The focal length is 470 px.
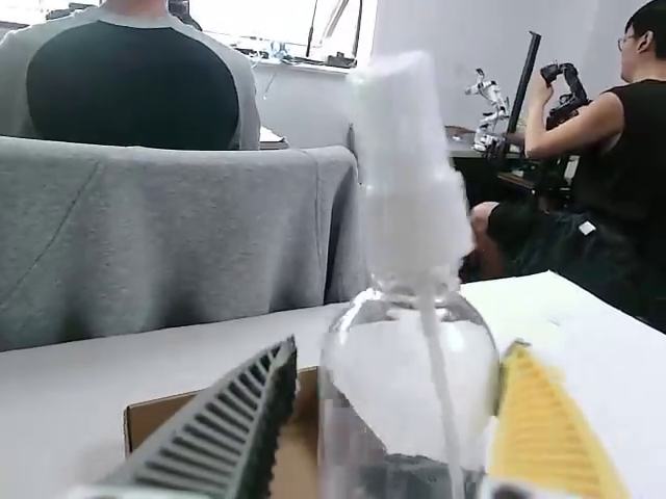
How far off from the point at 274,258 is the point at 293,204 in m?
0.07

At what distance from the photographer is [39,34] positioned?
603mm

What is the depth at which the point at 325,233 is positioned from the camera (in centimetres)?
56.4

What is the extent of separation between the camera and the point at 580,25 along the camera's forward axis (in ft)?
8.51

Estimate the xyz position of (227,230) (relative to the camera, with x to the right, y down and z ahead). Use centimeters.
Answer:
(-11.8, -2.4, 51.8)

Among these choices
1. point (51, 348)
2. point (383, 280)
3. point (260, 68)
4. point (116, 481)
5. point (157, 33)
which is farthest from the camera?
point (260, 68)

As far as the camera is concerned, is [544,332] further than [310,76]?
No

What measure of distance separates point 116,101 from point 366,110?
634 mm

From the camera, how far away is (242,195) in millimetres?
508

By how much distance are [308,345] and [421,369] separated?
411mm

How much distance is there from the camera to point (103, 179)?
44.7cm

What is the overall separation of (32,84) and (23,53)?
0.04 m

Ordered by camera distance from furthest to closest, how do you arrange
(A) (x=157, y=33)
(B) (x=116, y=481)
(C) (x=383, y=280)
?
(A) (x=157, y=33) → (C) (x=383, y=280) → (B) (x=116, y=481)

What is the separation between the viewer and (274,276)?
566 mm

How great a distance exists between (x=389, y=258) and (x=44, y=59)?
0.68 m

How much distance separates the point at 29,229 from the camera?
0.45 metres

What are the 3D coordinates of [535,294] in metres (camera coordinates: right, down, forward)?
(0.281, 0.060, 0.659)

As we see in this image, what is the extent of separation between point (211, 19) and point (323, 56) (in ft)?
1.74

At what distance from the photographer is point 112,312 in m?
0.51

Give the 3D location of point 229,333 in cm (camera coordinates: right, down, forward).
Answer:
(-11.4, 8.9, 51.3)

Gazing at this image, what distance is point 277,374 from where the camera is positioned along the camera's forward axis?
0.351ft

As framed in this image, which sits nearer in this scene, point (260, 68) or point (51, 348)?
point (51, 348)

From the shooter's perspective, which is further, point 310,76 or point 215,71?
point 310,76
